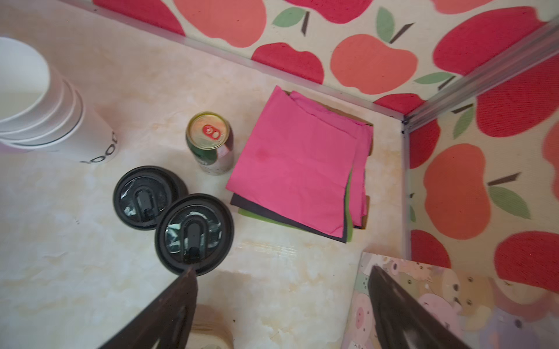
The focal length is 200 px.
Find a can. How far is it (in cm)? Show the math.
Position in the image: (208, 130)
Endpoints: (191, 151), (233, 134)
Span in the image = √((233 − 191)² + (151 − 134)²) = 45 px
Real span ≈ 5.9 cm
Distance from the camera = focal length × real span / span in the image = 200 × 5.9 / 45 = 26.2 cm
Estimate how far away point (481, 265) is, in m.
0.339
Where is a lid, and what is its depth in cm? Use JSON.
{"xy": [150, 187], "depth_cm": 28.1}
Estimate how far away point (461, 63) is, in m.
0.396
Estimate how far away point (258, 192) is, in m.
0.309
